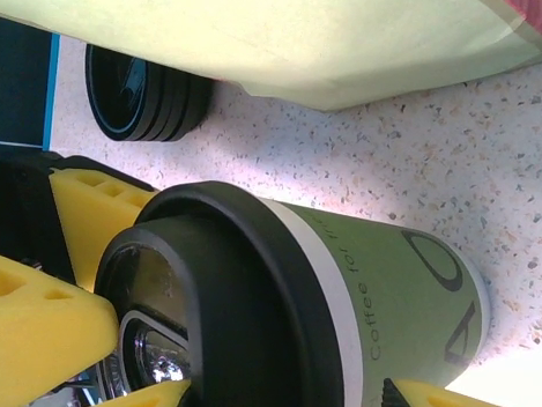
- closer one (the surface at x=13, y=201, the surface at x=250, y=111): the surface at x=13, y=201
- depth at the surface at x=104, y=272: 12 cm
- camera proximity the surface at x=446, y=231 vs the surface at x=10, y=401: the surface at x=10, y=401
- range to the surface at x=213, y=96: 32 cm
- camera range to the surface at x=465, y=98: 18 cm
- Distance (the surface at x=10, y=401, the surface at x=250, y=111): 21 cm
